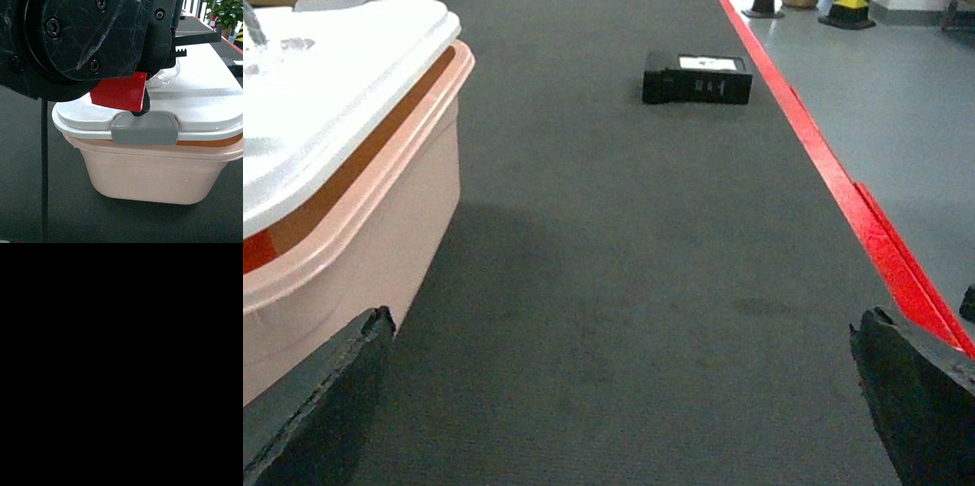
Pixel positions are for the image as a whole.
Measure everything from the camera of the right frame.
the box at (x=316, y=312) L/R	Left.
gripper advance to level with the box at (x=316, y=312)	11.5 cm.
